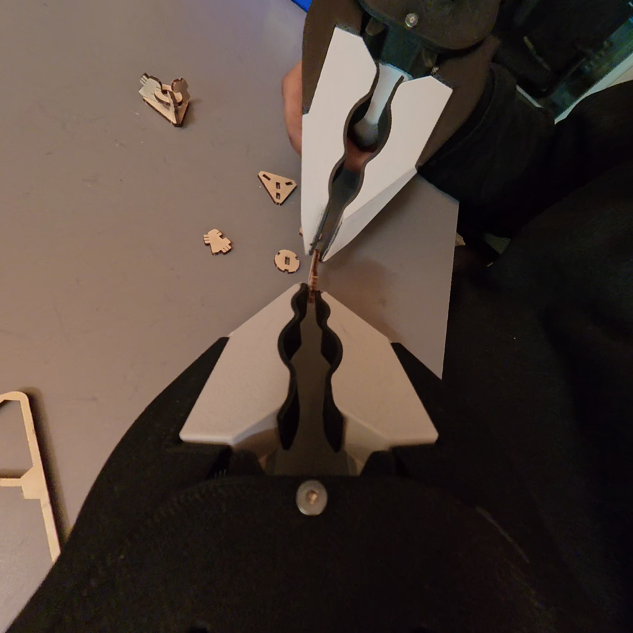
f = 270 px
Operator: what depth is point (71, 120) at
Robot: I'd say 6.3 inches.
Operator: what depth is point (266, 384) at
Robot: I'd say 3.1 inches.
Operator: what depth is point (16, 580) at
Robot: I'd say 3.6 inches.
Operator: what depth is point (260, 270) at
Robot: I'd say 6.8 inches.
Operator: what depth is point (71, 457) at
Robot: I'd say 4.3 inches.
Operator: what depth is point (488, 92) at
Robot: I'd say 8.8 inches.
